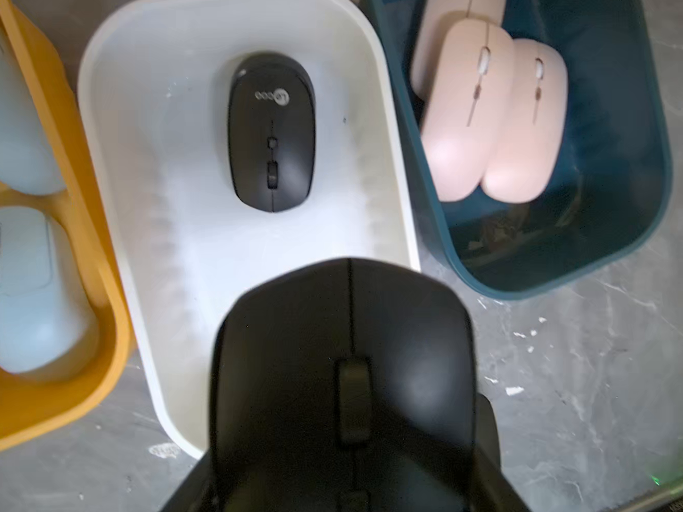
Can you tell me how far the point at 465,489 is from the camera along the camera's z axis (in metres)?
0.072

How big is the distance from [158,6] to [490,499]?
9.58 inches

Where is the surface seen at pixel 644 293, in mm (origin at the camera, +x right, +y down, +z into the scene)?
(269, 32, 311)

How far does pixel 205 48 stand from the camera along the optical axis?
0.744ft

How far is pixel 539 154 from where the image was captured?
25.8 centimetres

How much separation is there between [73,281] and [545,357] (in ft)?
1.202

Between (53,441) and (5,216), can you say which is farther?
(53,441)

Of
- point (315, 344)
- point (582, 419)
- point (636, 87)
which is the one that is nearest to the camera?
point (315, 344)

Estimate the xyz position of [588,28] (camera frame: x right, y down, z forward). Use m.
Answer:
(0.172, -0.149, 0.246)

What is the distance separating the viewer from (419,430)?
0.069 metres

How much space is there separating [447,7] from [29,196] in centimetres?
30.6

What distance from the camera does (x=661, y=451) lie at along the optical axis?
1.070 feet

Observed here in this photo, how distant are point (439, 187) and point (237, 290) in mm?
162

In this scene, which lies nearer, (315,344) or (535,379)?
(315,344)

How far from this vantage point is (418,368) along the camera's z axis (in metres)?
0.070

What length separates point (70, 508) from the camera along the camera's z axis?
0.244m

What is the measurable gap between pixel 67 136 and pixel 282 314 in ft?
0.612

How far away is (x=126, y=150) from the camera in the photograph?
0.674 feet

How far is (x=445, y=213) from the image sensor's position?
0.895 feet

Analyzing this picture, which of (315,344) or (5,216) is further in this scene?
(5,216)

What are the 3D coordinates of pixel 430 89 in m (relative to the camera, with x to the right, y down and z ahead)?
(0.058, -0.102, 0.229)

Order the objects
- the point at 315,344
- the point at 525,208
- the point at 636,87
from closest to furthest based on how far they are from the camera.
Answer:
the point at 315,344 → the point at 636,87 → the point at 525,208

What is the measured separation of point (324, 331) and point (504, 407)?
28.9cm
